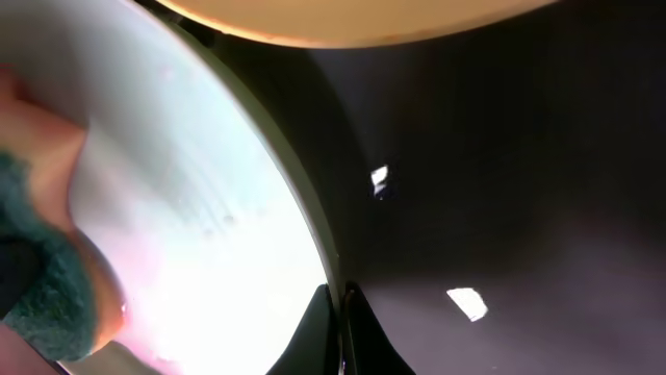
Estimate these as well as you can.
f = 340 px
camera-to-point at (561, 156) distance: 7.2 cm
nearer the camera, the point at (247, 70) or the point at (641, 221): The point at (641, 221)
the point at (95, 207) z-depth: 13.6 cm
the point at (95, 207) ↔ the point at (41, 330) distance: 6.3 cm
